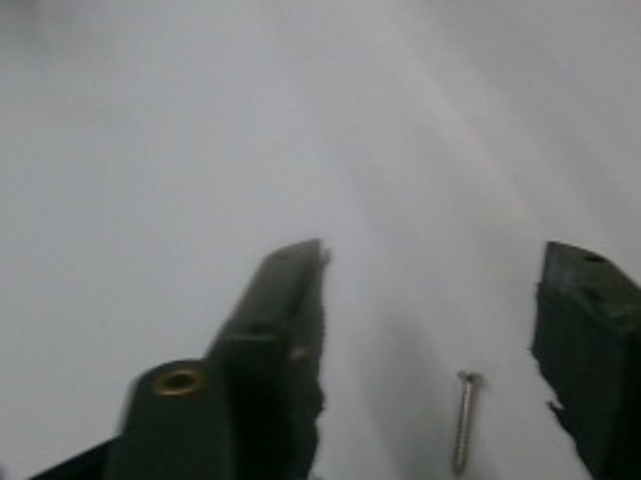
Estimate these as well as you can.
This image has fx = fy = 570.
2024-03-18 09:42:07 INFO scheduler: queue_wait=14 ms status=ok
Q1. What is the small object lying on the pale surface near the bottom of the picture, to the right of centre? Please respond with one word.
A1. Screw

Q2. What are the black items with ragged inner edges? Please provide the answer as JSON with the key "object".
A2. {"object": "gripper fingers"}

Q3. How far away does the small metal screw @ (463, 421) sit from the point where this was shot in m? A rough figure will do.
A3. 0.14

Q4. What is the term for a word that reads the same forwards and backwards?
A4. Such a word is called a palindrome.

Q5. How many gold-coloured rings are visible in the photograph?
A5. There is one gold-coloured ring visible.

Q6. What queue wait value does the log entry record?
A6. 14 ms

